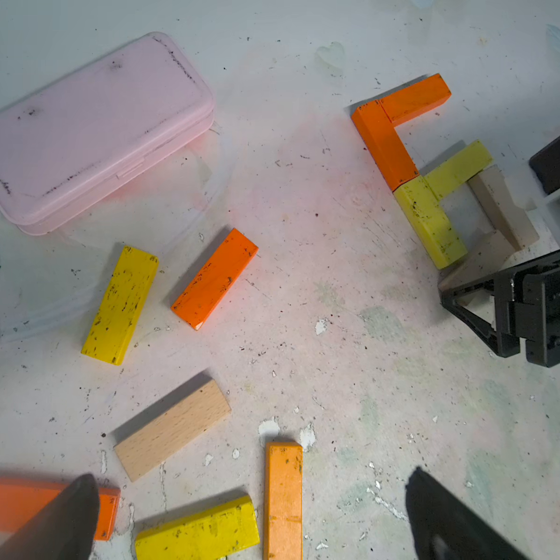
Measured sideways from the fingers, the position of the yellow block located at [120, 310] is 0.106 m to the left.
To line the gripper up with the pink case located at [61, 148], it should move 0.152 m to the left and 0.075 m up.
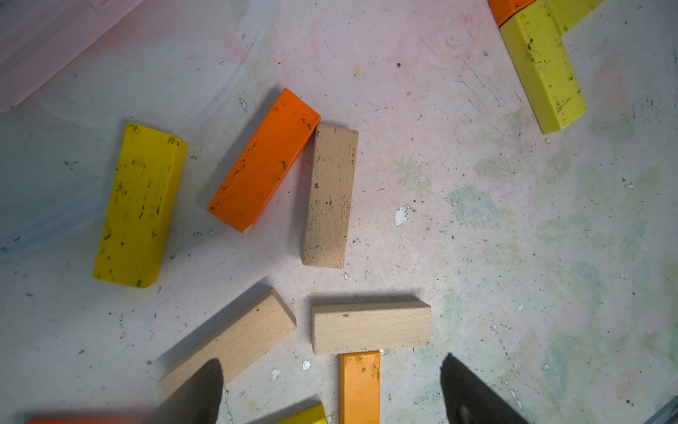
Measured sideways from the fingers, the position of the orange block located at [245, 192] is 0.054 m to the left.
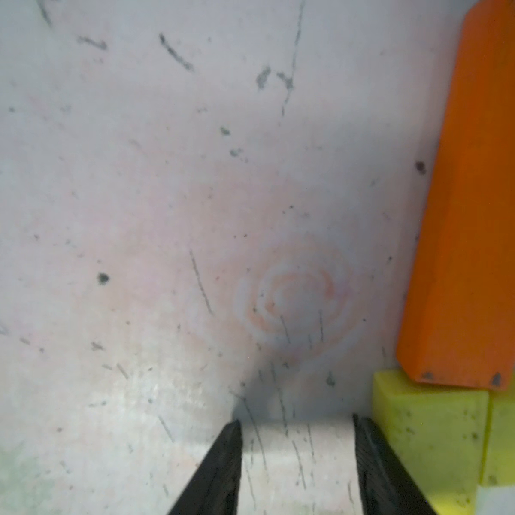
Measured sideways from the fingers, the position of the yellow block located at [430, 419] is 0.039 m to the right.
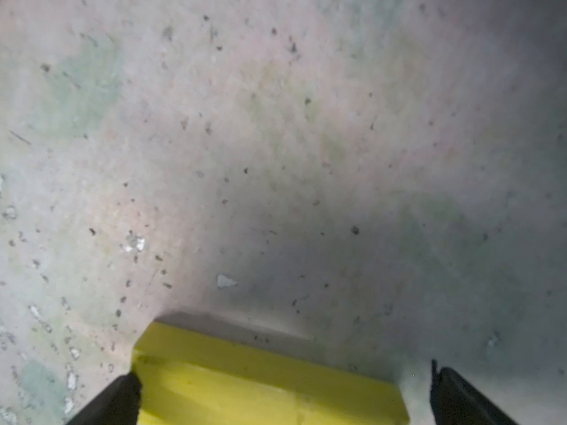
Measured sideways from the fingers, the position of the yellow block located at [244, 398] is 0.011 m to the left.
